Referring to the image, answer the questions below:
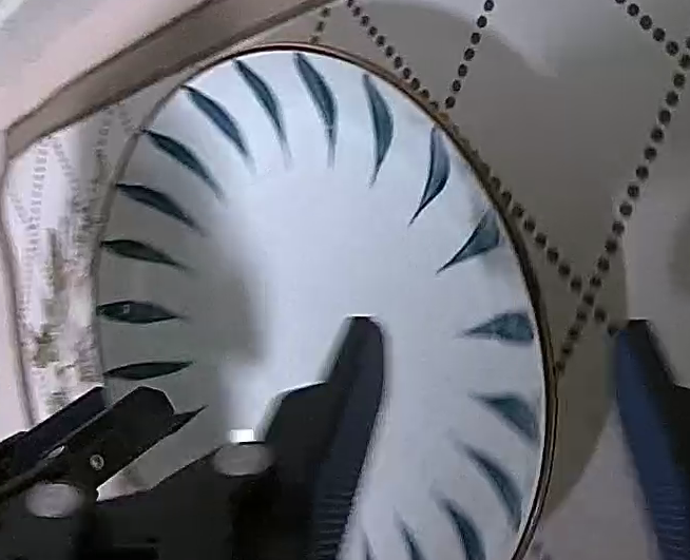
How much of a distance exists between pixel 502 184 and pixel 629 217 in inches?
1.37

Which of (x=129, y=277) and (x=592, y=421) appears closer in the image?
(x=592, y=421)

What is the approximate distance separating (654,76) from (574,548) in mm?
126

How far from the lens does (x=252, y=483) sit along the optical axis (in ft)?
0.272

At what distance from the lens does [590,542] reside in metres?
0.157

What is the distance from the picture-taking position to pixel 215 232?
0.222 m

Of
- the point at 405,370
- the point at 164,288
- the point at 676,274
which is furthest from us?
the point at 164,288

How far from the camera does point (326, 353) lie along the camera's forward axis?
7.99 inches

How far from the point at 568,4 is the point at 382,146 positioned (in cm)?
6.2

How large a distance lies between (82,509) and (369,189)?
12.5 cm

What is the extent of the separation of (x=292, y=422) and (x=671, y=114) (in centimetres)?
10.9

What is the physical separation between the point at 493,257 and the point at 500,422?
43 mm

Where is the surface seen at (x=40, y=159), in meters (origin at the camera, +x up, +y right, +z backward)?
(0.058, -0.172, -0.330)

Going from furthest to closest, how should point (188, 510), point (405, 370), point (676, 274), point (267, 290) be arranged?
point (267, 290) → point (405, 370) → point (676, 274) → point (188, 510)

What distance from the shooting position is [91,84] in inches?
11.45

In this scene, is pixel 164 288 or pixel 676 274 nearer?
pixel 676 274

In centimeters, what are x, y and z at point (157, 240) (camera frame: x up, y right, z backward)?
(1.2, -6.8, -23.0)

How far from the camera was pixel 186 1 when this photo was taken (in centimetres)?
24.0

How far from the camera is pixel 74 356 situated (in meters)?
0.320

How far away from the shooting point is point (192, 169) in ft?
0.707

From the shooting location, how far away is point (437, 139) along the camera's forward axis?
0.159 m

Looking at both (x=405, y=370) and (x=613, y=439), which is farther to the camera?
(x=405, y=370)

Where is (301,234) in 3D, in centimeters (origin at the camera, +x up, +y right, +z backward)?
(1.4, -1.4, -20.2)
